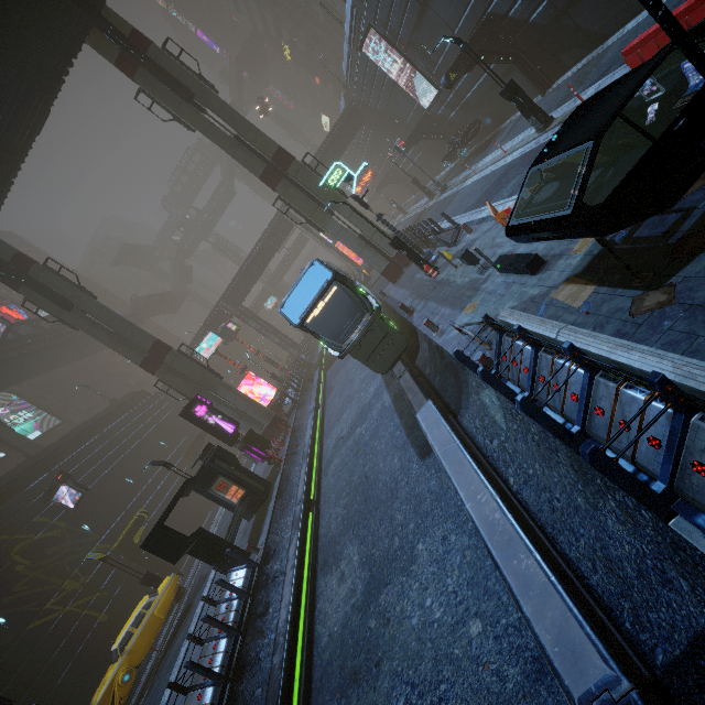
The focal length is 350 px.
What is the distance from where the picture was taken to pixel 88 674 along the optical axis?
61.2 ft

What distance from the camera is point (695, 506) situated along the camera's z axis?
3.17m

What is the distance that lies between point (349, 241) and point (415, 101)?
17.8 meters

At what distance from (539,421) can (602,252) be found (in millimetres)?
4491

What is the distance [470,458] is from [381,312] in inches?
439

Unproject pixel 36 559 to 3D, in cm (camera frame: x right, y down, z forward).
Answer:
(-1914, 1252, 2138)

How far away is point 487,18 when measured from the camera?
58.5 ft

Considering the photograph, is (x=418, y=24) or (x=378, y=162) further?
(x=378, y=162)

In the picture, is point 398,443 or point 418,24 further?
point 418,24

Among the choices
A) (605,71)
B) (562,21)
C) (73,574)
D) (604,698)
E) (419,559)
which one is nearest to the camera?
(604,698)

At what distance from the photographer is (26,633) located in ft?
60.0

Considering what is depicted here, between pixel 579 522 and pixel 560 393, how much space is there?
1.88 m

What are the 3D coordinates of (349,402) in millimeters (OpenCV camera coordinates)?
(-151, 2746, 19312)

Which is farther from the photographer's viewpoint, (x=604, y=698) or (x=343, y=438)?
(x=343, y=438)

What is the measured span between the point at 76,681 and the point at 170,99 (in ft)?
101

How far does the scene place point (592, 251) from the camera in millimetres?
7156

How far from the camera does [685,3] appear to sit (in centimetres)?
853

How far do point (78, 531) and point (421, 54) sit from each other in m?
40.3

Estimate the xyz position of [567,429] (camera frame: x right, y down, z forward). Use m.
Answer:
(2.99, 1.06, 4.89)

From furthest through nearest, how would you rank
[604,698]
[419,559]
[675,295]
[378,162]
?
[378,162] → [419,559] → [675,295] → [604,698]

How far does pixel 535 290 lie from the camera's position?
8.07 m

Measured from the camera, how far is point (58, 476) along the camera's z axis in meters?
23.4

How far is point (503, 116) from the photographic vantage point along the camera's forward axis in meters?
24.1
